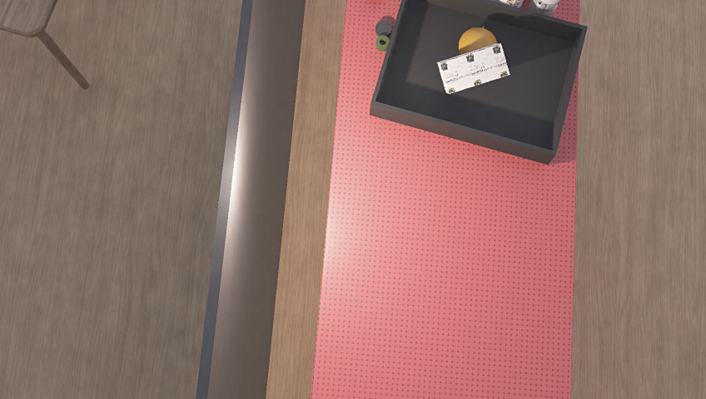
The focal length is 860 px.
**Question:** Camera distance of the gear at pixel (382, 40)?
**Answer:** about 6.3 feet

**Question:** Quick one: depth of the box at pixel (473, 68)?
**Answer:** about 5.8 feet

**Question:** Is distance camera to pixel (467, 131) smaller than 11 feet? Answer yes or no.
**Answer:** yes

**Question:** Where along the depth axis is pixel (397, 56), counting from the camera?
**Answer:** about 6.3 feet

**Question:** Where along the depth axis is pixel (237, 192), counting from the camera?
**Answer:** about 5.4 feet

**Question:** Given pixel (593, 132) and pixel (429, 12), return the one farther from the camera.
**Answer:** pixel (593, 132)

**Question:** what depth is pixel (410, 17) at
**Answer:** about 6.3 feet

**Question:** What depth would a depth sensor at the camera report for pixel (420, 100)?
**Answer:** about 6.2 feet

